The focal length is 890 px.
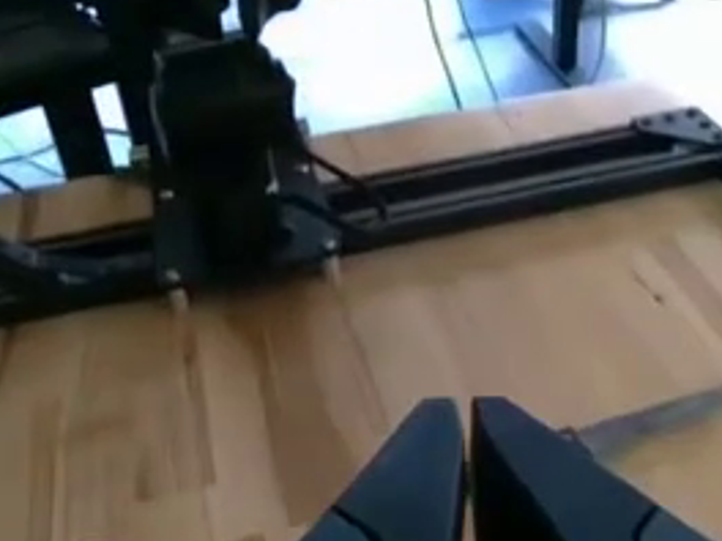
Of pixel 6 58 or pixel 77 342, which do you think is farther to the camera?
pixel 6 58

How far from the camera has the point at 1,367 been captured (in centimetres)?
57.0

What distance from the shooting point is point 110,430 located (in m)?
0.52

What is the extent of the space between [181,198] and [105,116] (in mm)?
294

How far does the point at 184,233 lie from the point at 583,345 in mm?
281

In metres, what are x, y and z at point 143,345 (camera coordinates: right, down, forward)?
(-0.139, 0.048, 0.574)

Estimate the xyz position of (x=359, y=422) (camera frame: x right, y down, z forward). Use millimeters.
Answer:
(0, 86, 504)

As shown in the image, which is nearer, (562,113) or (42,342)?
(42,342)

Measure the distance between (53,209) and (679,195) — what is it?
48.4 cm

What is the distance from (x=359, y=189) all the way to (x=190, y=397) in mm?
214

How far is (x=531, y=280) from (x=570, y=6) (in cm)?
225.0

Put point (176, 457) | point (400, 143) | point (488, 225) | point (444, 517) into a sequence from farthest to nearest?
point (400, 143) > point (488, 225) > point (176, 457) > point (444, 517)

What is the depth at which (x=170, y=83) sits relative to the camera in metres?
0.55

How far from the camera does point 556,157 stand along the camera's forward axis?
0.69m

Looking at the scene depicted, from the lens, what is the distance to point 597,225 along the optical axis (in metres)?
0.63

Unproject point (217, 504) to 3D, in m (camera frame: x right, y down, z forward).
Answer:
(-0.075, 0.122, 0.466)

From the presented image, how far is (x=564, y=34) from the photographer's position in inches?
104.99

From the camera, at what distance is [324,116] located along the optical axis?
8.369 ft

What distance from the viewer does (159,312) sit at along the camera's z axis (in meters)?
0.60

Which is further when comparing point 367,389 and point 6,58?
point 6,58

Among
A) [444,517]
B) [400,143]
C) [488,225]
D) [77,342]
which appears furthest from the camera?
[400,143]

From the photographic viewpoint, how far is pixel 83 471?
19.43 inches

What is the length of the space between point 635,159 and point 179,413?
0.39m
